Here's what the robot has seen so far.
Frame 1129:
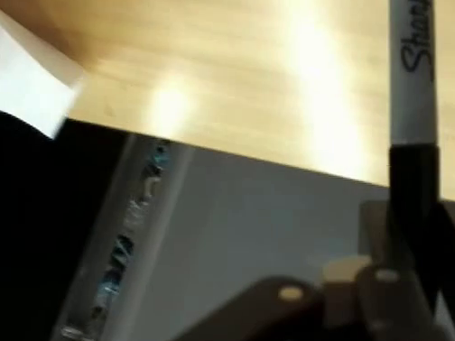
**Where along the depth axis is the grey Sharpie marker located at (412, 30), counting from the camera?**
15.4 cm.

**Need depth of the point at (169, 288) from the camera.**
139.8 cm.

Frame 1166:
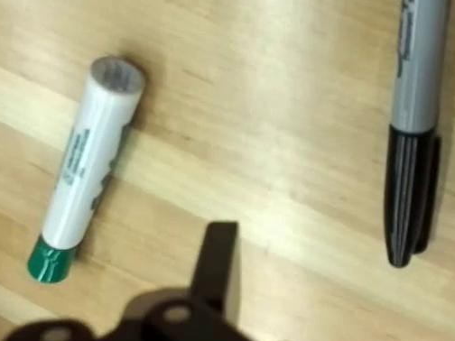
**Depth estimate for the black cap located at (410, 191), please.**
18.3 cm.

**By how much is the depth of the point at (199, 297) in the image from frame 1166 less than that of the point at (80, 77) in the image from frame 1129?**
35.2 cm.

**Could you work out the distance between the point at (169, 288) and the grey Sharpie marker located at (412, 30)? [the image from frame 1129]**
128.6 cm.

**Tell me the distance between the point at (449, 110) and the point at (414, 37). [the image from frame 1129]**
26.9 cm.

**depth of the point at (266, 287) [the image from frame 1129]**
11.9 cm.

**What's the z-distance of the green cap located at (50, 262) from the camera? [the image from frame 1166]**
28.7 cm.

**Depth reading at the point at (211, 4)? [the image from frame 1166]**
20.1 cm.

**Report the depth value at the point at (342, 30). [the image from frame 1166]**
18.3 cm.

